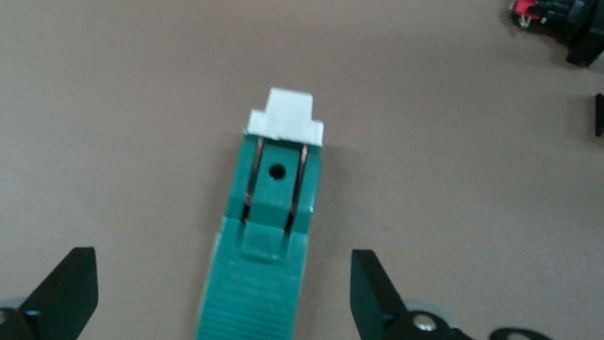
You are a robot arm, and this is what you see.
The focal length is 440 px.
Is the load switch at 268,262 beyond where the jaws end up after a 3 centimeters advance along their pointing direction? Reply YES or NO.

YES

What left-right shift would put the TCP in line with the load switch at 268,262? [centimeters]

Right: 1.8 centimeters

